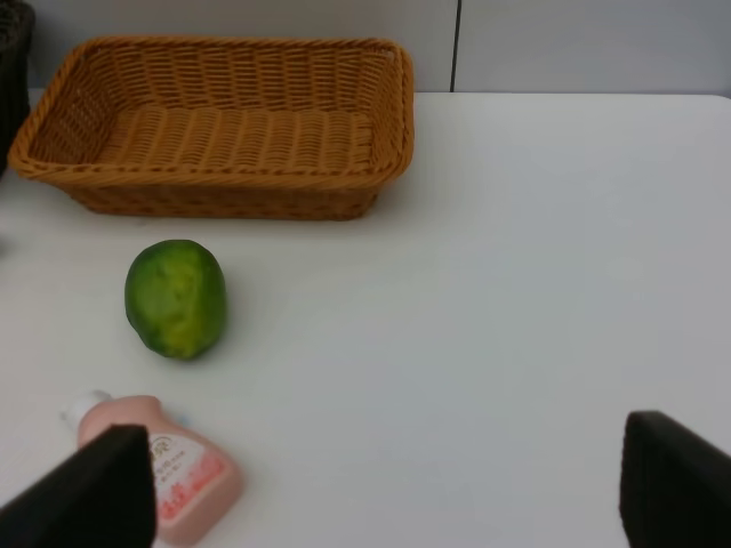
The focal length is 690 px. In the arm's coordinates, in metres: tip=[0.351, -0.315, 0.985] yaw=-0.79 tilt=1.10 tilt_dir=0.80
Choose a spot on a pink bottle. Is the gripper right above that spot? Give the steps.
Pink bottle: pixel (199, 484)
Going straight down, the gripper lands: below the picture
Error right in the picture ~ -0.094 m
Error up in the picture ~ 0.092 m
Picture right, in the arm's axes = (cos(yaw), sin(yaw)) = (cos(-0.79), sin(-0.79)) = (0.704, -0.710)
Picture up, in the arm's axes = (-sin(yaw), cos(yaw)) = (0.710, 0.704)
Move = error right * picture right + error up * picture up = -0.094 * (0.704, -0.710) + 0.092 * (0.710, 0.704) = (-0.001, 0.132) m
New position = tip + move = (0.351, -0.315) + (-0.001, 0.132) = (0.350, -0.183) m
Distance to move = sqrt((-0.001)**2 + 0.132**2) = 0.132 m
Lined up (within 0.02 m)? 0.132 >= 0.02, so no
